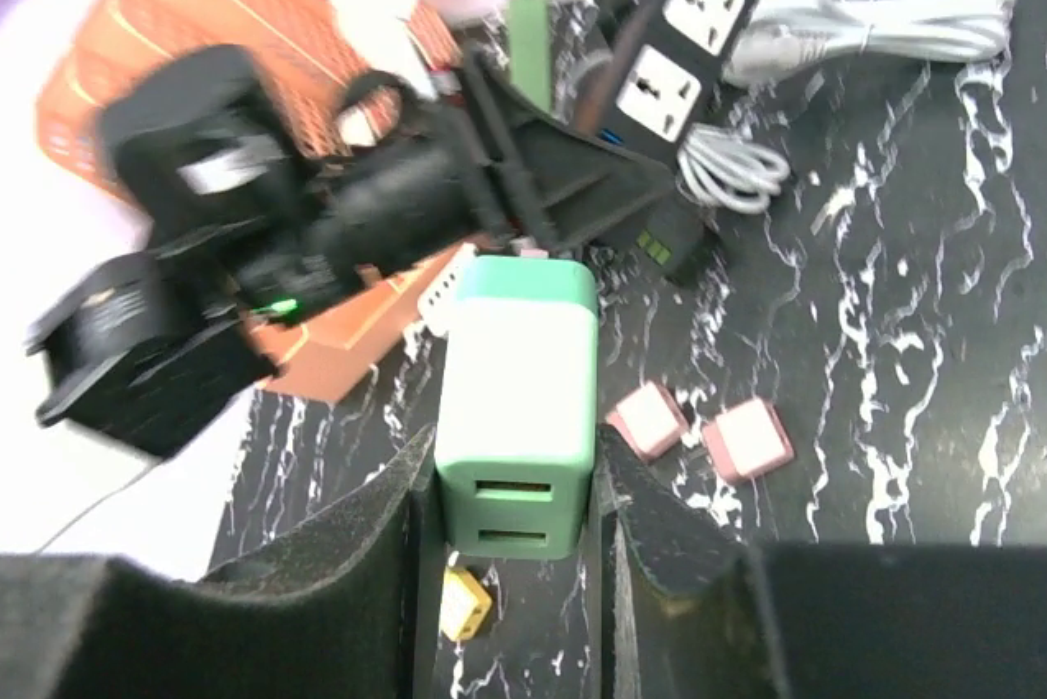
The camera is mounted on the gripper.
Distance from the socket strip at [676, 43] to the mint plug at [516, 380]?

0.365 meters.

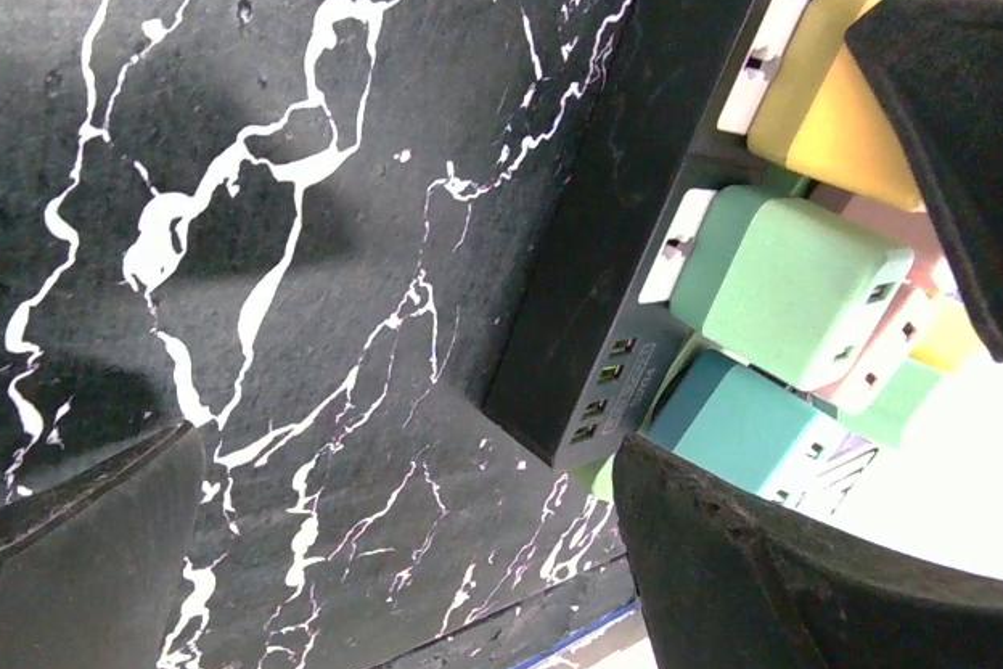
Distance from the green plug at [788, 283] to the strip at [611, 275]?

0.043 meters.

